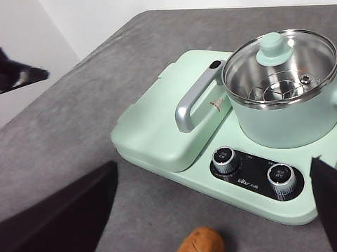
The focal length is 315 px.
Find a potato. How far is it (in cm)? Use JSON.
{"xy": [199, 247], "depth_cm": 38.3}
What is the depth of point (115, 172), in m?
0.123
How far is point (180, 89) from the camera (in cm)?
56.0
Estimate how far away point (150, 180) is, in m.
0.542
